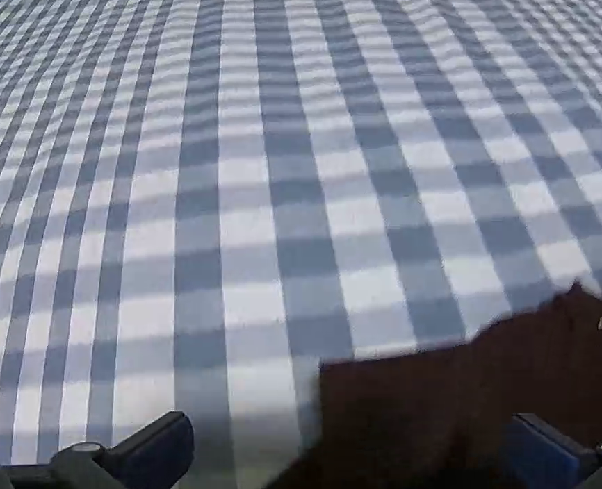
real distance pixel (500, 94) to the blue-and-white checked sheet seen at (241, 160)	230 millimetres.
camera range to pixel (416, 349)	264 millimetres.
real distance pixel (480, 134) to pixel (337, 178)	122 millimetres.
pixel (416, 349) distance from pixel (25, 315)	235 millimetres.
estimated depth of the blue-and-white checked sheet seen at (241, 160)	362 millimetres.
front-most of pixel (480, 134), pixel (116, 295)	Pixel (116, 295).
larger camera distance pixel (500, 94) or pixel (337, 178)	Pixel (500, 94).
viewer distance to pixel (135, 88)	434 millimetres.
